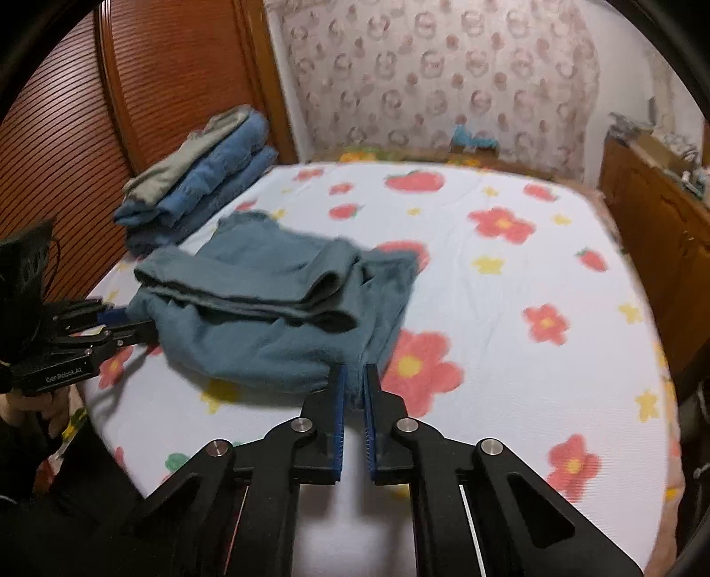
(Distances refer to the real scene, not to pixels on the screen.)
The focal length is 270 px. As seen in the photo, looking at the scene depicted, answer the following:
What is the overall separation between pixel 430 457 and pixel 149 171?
0.45 m

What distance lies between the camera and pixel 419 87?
1.57 meters

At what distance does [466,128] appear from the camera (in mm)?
1662

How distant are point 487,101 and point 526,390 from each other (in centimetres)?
216.5

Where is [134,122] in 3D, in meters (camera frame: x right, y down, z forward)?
(-0.679, -0.602, 0.591)

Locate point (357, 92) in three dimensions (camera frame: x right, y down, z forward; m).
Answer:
(0.077, -1.650, 1.751)

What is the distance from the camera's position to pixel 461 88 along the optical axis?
4.769ft

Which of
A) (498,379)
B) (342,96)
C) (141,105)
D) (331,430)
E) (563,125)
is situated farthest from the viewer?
(342,96)

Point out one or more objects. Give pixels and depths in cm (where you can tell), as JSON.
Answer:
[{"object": "pants", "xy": [275, 311], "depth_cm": 17.2}, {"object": "wooden wardrobe", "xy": [133, 98]}]

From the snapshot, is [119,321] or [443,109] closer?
[119,321]

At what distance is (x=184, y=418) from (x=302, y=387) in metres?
0.09

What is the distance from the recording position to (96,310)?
17.4 centimetres

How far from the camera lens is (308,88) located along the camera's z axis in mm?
1834

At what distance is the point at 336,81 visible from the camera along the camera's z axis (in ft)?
5.67

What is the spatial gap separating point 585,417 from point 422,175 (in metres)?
0.34

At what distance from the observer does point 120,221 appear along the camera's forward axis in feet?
1.07

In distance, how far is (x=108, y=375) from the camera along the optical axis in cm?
19.8

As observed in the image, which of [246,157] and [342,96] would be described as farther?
[342,96]
